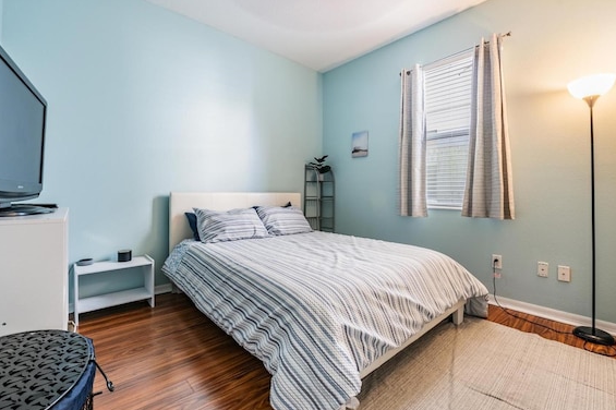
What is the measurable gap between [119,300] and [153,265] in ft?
1.13

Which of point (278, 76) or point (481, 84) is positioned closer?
point (481, 84)

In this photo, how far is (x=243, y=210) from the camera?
2.93m

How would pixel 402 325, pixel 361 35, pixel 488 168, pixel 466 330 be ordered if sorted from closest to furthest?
pixel 402 325 → pixel 466 330 → pixel 488 168 → pixel 361 35

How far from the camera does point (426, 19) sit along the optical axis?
8.71 ft

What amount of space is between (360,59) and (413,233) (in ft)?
7.46

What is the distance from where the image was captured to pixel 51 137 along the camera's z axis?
2229 mm

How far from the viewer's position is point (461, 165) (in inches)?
104

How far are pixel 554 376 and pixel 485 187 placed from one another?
1.40 m

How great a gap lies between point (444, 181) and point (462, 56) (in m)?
1.19

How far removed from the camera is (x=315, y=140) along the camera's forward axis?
4.01 meters

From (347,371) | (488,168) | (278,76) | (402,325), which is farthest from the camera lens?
(278,76)

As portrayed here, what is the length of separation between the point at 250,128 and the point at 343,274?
238cm

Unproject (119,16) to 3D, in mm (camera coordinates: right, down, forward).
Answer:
(-1646, -1653, 2490)

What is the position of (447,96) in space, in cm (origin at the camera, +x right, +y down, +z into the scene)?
(140, -109, 271)

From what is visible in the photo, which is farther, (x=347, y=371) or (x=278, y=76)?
(x=278, y=76)

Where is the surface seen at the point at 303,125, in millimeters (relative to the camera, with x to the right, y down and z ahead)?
(-51, -1102, 3869)

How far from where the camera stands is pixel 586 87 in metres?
1.74

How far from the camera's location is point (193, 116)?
2.92 metres

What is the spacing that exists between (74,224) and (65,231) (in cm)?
160

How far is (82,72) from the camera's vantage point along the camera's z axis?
234 cm

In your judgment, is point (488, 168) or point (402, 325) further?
point (488, 168)

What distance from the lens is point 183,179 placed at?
2.89 meters
